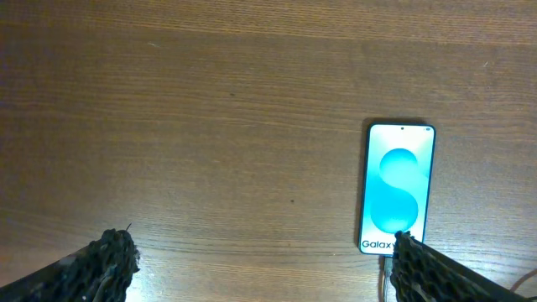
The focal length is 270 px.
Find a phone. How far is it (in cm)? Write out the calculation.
Pixel: (399, 150)
Opposite edges: (389, 254), (402, 124)
Size in the image = √((402 - 389)² + (254 - 124)²) = 131 px
True size ≈ 15.7 cm
Depth = focal length × true size / size in the image = 270 × 15.7 / 131 = 32.4 cm
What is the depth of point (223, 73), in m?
0.318
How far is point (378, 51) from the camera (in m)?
0.310
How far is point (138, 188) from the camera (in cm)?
33.8
